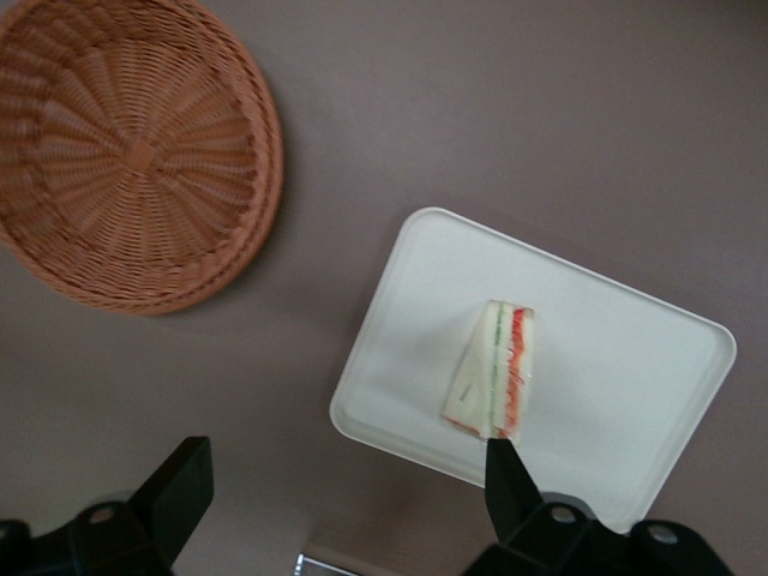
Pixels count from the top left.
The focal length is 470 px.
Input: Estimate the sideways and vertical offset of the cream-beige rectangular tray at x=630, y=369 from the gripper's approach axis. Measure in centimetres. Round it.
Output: The alignment correction needed for the cream-beige rectangular tray at x=630, y=369 in the gripper frame is 28 centimetres right and 8 centimetres down.
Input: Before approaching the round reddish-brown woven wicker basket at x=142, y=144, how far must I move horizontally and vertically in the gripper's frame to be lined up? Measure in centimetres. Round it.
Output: To line the gripper up with the round reddish-brown woven wicker basket at x=142, y=144 in its own frame, it should move 23 centimetres left and 15 centimetres up.
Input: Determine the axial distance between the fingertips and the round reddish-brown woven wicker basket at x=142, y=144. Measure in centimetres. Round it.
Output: The gripper's remaining advance to be level with the round reddish-brown woven wicker basket at x=142, y=144 is 32 centimetres.
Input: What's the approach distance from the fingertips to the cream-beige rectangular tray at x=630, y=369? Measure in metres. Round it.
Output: The axial distance from the jaws to the cream-beige rectangular tray at x=630, y=369 is 0.32 metres.
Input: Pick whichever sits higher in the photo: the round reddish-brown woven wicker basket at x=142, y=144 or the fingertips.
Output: The round reddish-brown woven wicker basket at x=142, y=144 is higher in the photo.
